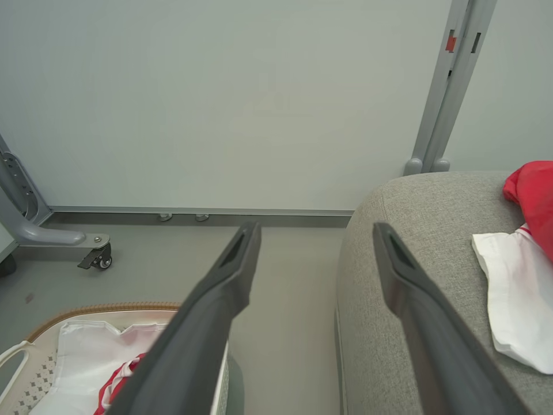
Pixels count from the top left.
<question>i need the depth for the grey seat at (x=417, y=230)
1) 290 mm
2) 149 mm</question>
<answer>1</answer>
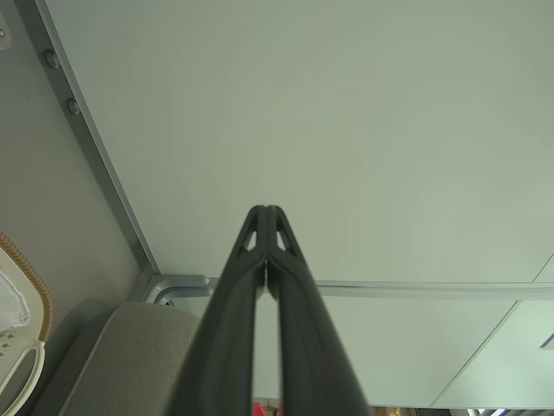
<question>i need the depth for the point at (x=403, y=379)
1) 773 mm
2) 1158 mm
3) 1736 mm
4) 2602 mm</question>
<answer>2</answer>
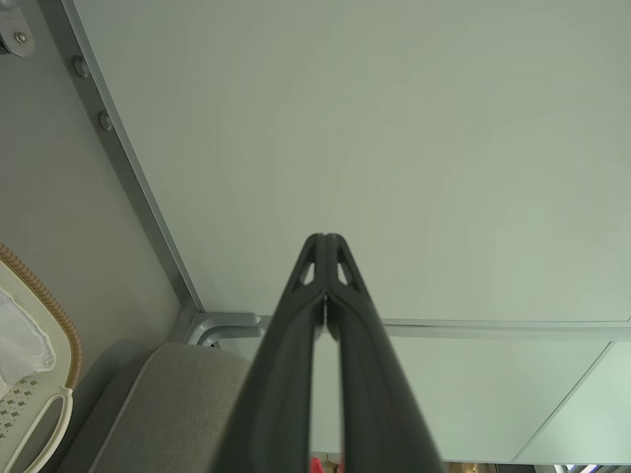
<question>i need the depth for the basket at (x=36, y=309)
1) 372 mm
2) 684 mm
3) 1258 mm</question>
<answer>1</answer>
